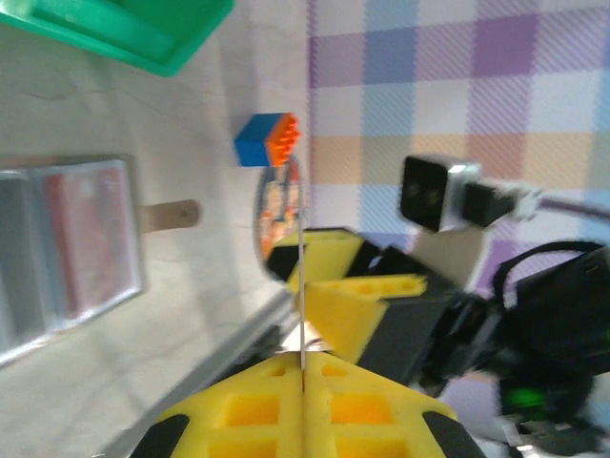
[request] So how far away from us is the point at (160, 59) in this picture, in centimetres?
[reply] 23.6 centimetres.
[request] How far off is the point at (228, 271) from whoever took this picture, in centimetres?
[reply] 40.7 centimetres.
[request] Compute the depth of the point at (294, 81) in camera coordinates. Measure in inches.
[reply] 21.7 inches.
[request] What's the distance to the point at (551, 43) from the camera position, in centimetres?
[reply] 56.2 centimetres.
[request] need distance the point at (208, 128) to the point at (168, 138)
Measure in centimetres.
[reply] 6.0 centimetres.
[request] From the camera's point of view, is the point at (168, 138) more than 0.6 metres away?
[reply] No.
